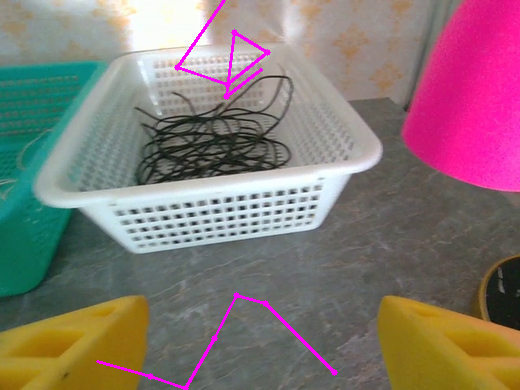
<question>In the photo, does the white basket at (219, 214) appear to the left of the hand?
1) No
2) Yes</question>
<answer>2</answer>
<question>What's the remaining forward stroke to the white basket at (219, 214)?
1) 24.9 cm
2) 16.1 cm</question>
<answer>2</answer>
